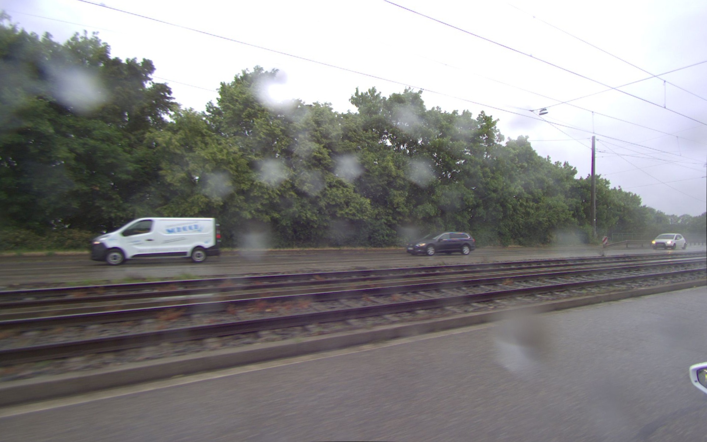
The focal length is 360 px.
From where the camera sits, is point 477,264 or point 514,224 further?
point 514,224

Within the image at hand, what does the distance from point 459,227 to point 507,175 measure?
10.9 m

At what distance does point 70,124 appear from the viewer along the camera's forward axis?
18975mm

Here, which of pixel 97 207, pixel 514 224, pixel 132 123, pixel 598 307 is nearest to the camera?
pixel 598 307

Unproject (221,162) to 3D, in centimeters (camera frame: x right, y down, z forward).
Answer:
(-805, -351, 2161)

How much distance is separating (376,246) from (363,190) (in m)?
6.70

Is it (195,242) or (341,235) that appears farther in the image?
(341,235)

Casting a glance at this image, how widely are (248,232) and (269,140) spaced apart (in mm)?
6537

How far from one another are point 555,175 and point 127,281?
41.6 metres

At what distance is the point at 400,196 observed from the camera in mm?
28575

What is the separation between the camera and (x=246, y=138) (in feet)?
80.5

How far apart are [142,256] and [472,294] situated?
13649 mm

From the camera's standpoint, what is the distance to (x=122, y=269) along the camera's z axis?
411 inches

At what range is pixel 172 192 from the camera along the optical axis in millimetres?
21808

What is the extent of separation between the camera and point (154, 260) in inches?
597

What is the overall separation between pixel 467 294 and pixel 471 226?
1037 inches

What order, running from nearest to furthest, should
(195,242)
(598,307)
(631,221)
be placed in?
1. (598,307)
2. (195,242)
3. (631,221)

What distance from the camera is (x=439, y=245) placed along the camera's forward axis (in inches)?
873

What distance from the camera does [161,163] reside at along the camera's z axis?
21.1 meters

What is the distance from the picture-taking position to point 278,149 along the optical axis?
26.6 m

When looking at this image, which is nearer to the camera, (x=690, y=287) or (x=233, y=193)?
(x=690, y=287)

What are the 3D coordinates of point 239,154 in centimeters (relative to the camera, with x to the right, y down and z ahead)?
(-722, -413, 2247)

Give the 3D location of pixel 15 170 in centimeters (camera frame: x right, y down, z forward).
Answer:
(-1756, -265, 1870)
